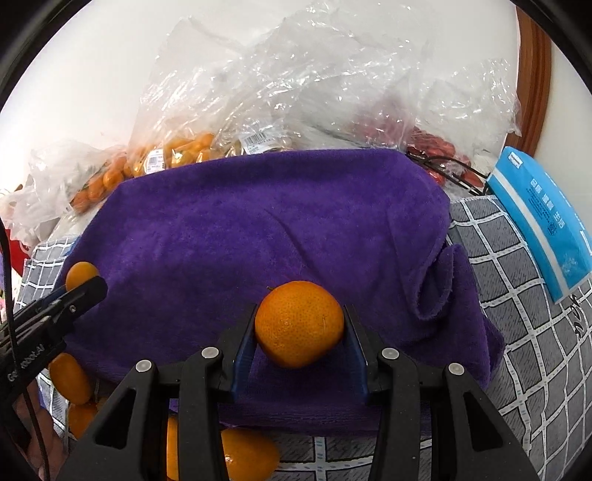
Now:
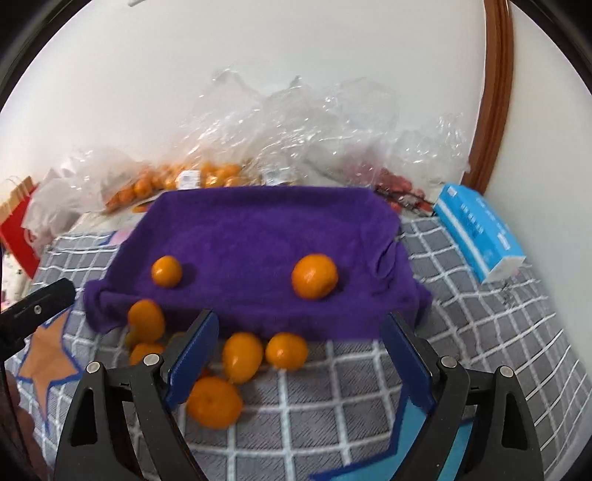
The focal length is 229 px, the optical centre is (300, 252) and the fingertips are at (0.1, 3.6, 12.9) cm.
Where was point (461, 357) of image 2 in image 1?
[524, 434]
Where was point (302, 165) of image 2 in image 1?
[295, 121]
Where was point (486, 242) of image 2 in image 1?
[568, 242]
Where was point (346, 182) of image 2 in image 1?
[362, 142]
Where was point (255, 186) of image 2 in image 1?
[228, 158]
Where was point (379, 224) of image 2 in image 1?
[418, 208]
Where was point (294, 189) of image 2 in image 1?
[283, 156]
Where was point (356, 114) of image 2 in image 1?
[370, 40]
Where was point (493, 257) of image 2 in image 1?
[577, 268]
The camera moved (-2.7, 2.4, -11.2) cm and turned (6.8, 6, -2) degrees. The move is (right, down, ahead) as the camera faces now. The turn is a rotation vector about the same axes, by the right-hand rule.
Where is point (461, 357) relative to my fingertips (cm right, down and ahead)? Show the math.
In image 1: (524, 434)
Lens distortion: too large to triangulate
Depth ≈ 15.5 cm
Right of the camera ≈ 14.9 cm
Down from the camera ≈ 9.7 cm
Offset = (right, down, depth) - fingertips = (14.9, 9.7, 15.5) - (0.1, 3.6, 12.9) = (14.8, 6.1, 2.6) cm
Is that point where the fingertips would close? no
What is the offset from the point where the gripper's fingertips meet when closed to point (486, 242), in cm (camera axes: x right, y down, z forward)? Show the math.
In image 1: (568, 242)
Lens distortion: too large to triangulate
Depth ≈ 21.8 cm
Right of the camera ≈ 23.5 cm
Down from the camera ≈ -1.3 cm
Offset = (right, down, depth) - fingertips = (23.5, -1.3, 21.8) - (0.1, 3.6, 12.9) = (23.4, -4.9, 8.9) cm
Is that point where the fingertips would close? no
